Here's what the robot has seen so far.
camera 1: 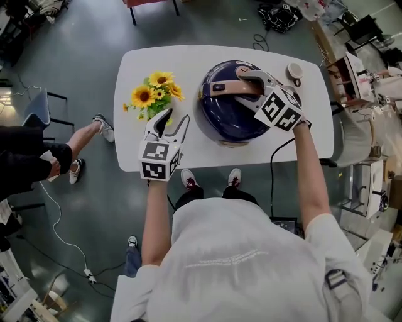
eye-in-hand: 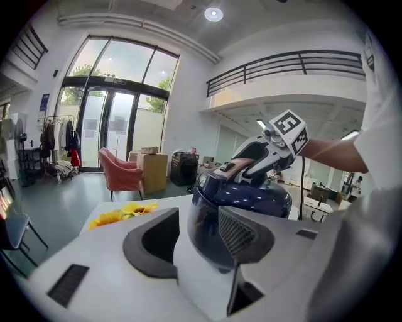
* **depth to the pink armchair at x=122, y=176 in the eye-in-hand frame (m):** 1.19
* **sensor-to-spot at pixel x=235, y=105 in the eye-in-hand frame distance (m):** 2.46
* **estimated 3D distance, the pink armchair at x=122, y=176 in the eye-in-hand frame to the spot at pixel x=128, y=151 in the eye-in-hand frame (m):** 1.68
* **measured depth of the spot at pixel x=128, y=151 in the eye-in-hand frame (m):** 2.45
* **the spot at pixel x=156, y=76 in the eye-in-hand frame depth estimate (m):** 2.35
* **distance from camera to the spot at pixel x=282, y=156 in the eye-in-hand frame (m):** 0.16
